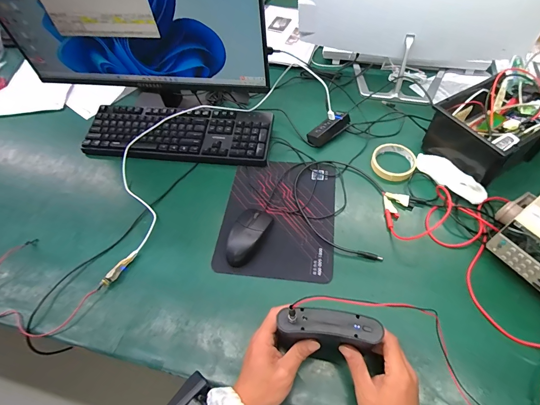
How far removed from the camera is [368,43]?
769 millimetres

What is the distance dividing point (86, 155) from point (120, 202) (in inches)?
7.95

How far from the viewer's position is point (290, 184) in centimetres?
62.8

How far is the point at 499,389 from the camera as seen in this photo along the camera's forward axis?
1.384 feet

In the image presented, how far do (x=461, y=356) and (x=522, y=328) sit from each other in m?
0.100

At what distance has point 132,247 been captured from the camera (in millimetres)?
579

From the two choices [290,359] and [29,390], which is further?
[29,390]

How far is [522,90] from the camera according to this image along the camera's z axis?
2.039ft

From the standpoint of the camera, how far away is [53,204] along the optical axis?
2.223 feet

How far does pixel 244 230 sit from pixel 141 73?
0.425 meters

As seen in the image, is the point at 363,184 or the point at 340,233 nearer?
the point at 340,233

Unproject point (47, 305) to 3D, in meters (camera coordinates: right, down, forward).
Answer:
(-0.381, 0.175, 0.546)

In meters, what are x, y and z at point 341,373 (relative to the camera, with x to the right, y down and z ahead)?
(0.101, 0.240, 0.441)

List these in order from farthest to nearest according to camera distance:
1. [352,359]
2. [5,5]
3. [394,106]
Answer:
[394,106] > [5,5] > [352,359]

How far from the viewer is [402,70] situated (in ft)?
2.354

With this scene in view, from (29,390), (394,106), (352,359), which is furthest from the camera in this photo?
(29,390)

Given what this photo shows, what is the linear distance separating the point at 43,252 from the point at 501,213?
83.1 centimetres

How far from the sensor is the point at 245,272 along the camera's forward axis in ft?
1.774

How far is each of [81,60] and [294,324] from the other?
0.712 metres

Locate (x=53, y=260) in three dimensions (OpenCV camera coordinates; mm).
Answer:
(-417, 110, 607)

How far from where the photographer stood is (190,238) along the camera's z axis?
59.0cm
